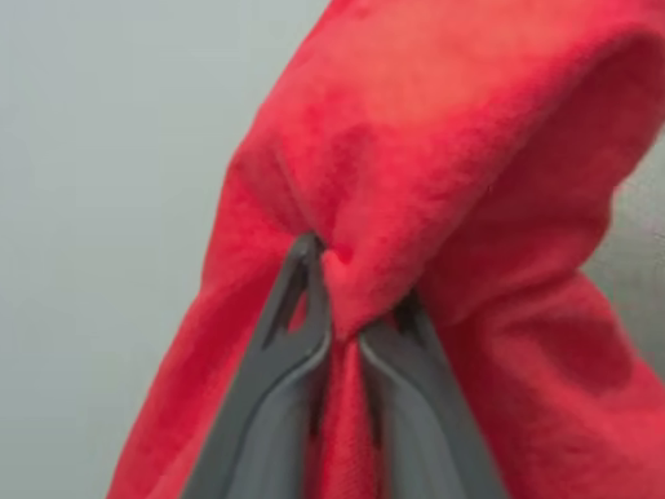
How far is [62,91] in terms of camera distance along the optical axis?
0.441 m

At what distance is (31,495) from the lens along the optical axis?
1.714ft

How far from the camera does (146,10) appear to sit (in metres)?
0.459

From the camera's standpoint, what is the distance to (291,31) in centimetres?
54.1

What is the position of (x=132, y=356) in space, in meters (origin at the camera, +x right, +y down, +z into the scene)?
(-0.171, 0.091, 0.542)

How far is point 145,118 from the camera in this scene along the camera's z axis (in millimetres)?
485

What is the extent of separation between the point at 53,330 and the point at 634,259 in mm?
445

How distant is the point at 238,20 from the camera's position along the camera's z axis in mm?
508

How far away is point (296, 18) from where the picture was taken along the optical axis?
21.25 inches

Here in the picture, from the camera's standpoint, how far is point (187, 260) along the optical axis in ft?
1.788

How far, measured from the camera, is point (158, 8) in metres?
0.465

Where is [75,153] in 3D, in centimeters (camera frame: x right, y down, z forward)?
(-19.0, -7.2, 46.1)

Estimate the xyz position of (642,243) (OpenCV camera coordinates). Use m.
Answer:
(0.228, -0.005, 0.462)
